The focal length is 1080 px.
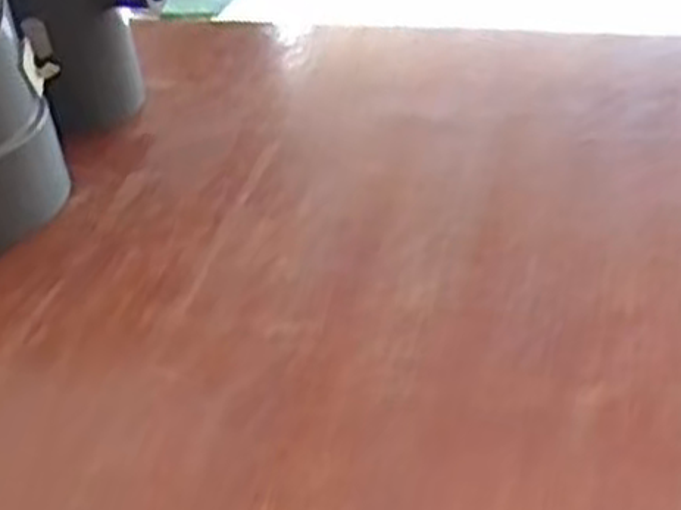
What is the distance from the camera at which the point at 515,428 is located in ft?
1.224

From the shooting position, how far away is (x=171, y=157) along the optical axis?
55.4 cm

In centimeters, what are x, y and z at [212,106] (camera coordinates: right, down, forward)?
(-6.9, -8.1, 59.0)

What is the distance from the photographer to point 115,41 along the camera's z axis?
0.580 m

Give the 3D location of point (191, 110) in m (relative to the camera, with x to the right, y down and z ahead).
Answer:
(-0.080, -0.078, 0.590)

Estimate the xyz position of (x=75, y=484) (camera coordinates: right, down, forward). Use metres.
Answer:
(-0.092, 0.080, 0.382)

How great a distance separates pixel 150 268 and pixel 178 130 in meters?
0.122

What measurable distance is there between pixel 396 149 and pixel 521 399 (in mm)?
186

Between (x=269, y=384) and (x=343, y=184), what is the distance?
0.138 m

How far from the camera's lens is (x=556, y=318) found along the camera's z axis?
1.385 ft

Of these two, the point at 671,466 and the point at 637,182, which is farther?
the point at 637,182

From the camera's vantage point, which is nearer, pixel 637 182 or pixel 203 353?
pixel 203 353

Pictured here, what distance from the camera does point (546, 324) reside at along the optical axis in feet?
1.378

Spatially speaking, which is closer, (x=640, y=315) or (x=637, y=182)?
(x=640, y=315)

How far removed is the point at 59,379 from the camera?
1.403ft

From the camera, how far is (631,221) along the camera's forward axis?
461 mm

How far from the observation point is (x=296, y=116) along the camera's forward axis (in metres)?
0.561

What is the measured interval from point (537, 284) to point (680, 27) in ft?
0.810

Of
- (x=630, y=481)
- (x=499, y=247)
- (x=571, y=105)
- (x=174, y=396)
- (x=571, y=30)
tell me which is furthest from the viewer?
(x=571, y=30)

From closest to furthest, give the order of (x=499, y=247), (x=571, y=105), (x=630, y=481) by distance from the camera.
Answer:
(x=630, y=481)
(x=499, y=247)
(x=571, y=105)

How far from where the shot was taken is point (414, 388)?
40.0 cm

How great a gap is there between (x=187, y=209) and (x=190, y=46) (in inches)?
6.79

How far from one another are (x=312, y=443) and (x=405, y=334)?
0.065 meters
